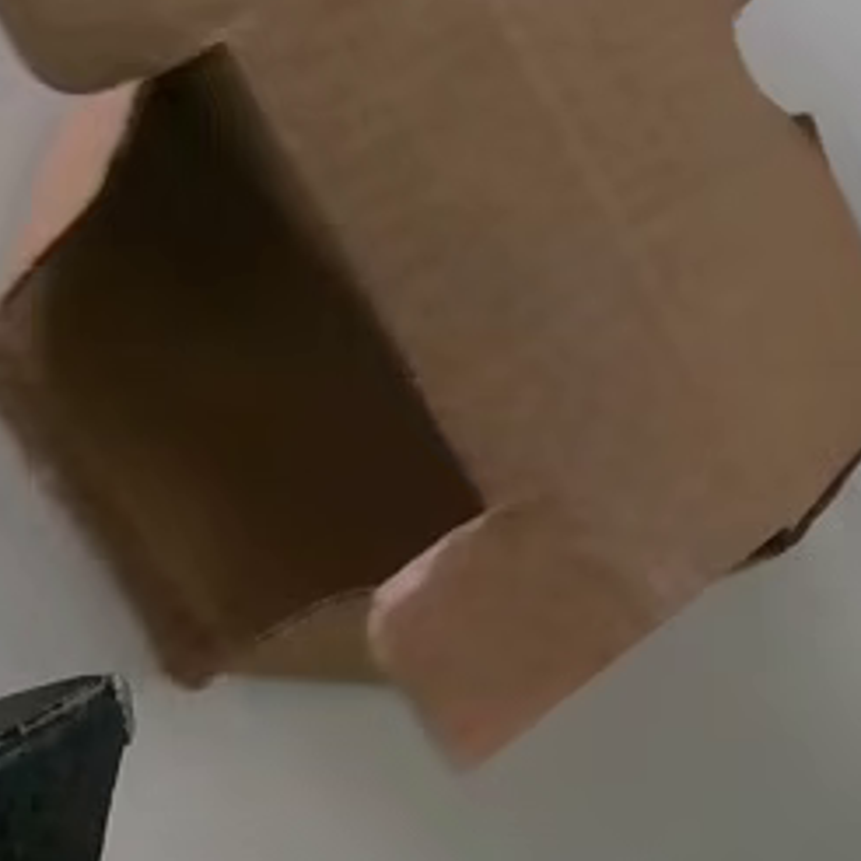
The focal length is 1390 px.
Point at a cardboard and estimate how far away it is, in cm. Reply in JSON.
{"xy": [453, 327], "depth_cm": 14.8}
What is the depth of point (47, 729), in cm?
8.5
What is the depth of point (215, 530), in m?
0.177
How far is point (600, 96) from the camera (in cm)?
16.4
